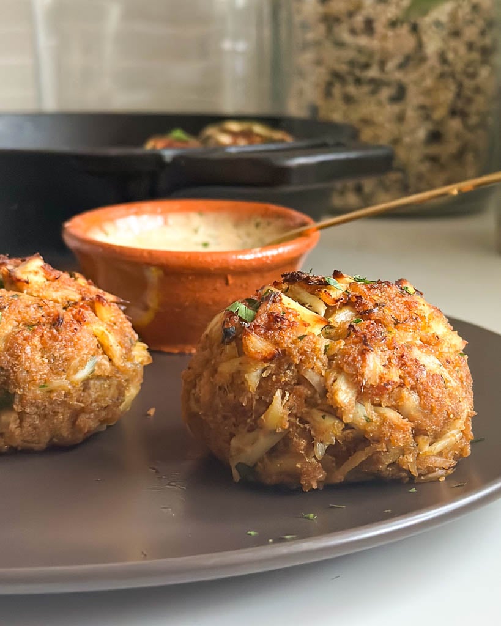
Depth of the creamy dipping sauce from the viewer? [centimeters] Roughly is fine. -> About 48 centimeters
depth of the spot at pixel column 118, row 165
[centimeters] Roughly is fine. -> About 49 centimeters
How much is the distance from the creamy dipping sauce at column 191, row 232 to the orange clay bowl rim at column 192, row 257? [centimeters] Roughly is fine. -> About 5 centimeters
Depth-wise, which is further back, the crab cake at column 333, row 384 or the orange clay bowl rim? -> The orange clay bowl rim
